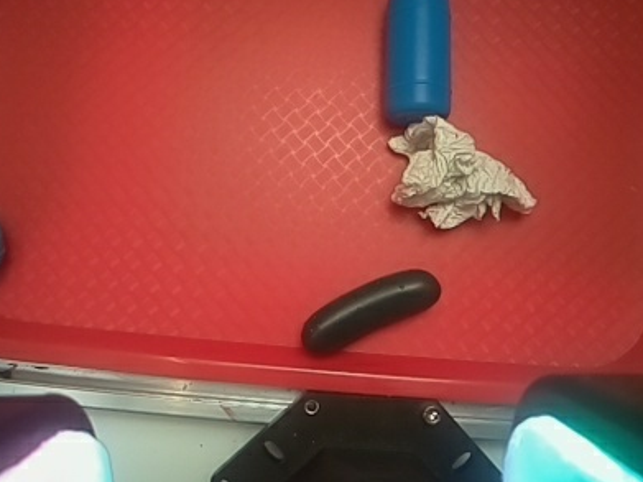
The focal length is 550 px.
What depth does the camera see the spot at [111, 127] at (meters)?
Around 0.297 m.
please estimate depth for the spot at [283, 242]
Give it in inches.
Around 11.6 in.
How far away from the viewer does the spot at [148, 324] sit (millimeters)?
Around 290 mm.
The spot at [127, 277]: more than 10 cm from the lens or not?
Yep.
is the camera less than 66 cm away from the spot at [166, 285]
Yep.
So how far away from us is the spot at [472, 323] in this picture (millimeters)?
Around 296 mm.
